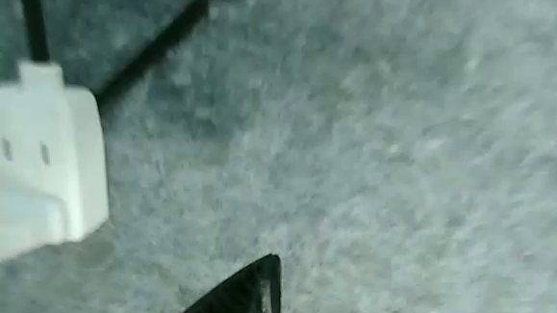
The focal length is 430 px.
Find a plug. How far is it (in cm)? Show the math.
Pixel: (54, 200)
Opposite edges: (54, 64), (54, 244)
Span in the image = 244 - 64 = 180 px
Real span ≈ 5.6 cm
Distance = focal length × real span / span in the image = 430 × 5.6 / 180 = 13.4 cm
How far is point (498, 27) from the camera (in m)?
0.143
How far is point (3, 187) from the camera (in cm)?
13.3
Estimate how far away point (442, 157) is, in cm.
15.5
